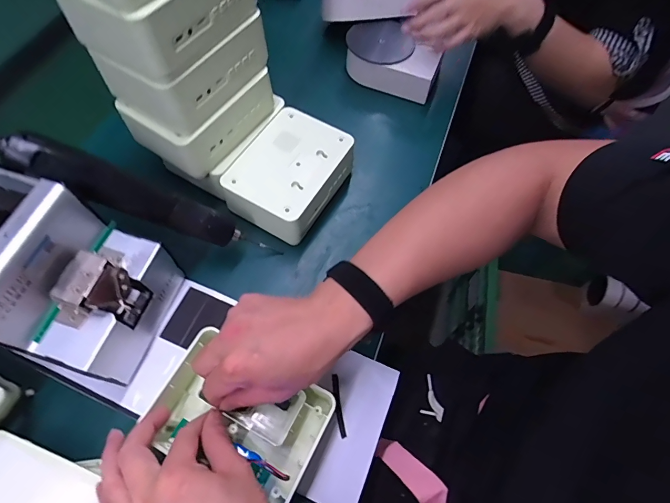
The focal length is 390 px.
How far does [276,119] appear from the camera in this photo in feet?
1.546

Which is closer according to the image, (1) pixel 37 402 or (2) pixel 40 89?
(1) pixel 37 402

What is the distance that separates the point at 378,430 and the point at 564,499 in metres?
0.160

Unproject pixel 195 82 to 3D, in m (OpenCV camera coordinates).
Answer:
(-0.129, -0.156, 0.358)

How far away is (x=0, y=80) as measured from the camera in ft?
1.838

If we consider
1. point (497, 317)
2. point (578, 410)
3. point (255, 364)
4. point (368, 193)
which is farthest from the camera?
point (497, 317)

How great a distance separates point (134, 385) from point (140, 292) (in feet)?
0.336

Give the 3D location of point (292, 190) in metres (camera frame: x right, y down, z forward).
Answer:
(-0.047, -0.067, 0.425)

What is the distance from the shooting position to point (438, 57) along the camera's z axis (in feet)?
1.746

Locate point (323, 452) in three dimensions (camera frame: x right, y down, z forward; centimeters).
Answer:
(-1.1, 18.8, 36.2)

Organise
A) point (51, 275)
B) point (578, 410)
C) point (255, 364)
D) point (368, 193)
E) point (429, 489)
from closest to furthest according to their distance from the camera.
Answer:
point (255, 364), point (51, 275), point (578, 410), point (429, 489), point (368, 193)

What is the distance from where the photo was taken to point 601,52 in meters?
0.536

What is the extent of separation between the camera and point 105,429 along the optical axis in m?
0.362

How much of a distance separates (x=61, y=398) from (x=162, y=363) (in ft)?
0.318

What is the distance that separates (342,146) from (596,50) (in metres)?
0.395

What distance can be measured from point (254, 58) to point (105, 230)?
9.01 inches

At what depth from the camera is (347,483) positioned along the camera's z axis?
352mm

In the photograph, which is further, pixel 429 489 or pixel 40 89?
pixel 40 89

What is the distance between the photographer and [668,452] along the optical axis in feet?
1.000

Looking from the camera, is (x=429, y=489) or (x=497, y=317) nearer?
(x=429, y=489)

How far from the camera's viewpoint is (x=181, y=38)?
320 millimetres

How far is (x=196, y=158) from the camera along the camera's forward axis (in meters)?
0.397

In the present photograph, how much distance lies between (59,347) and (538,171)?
41.6 centimetres
